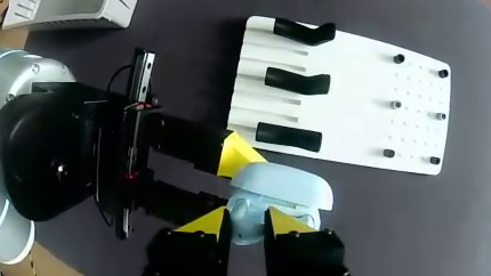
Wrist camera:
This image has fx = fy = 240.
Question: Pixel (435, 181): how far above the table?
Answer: around 0 millimetres

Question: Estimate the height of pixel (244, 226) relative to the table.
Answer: around 181 millimetres

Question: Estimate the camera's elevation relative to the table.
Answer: around 285 millimetres

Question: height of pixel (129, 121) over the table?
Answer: around 167 millimetres

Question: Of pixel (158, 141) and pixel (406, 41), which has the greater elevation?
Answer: pixel (158, 141)

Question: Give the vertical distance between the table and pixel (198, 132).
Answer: around 163 millimetres

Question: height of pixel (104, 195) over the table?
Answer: around 154 millimetres

